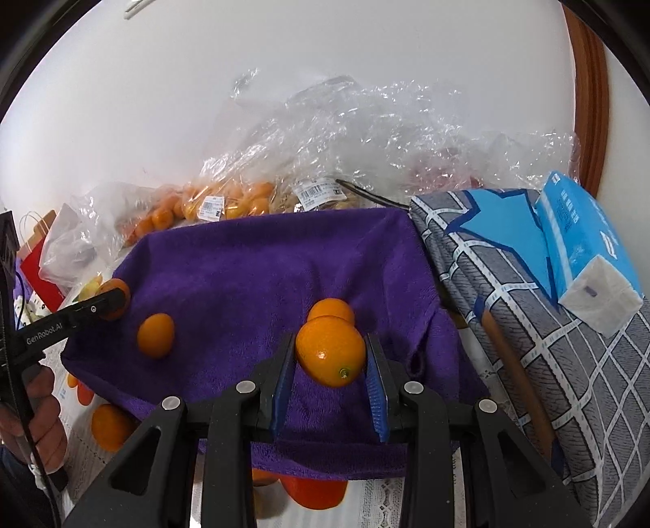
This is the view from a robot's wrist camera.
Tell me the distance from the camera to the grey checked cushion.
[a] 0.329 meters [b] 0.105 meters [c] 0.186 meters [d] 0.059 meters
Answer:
[b]
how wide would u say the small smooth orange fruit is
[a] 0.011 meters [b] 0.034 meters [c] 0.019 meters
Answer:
[b]
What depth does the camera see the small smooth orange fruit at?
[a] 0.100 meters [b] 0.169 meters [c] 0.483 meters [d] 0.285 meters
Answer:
[a]
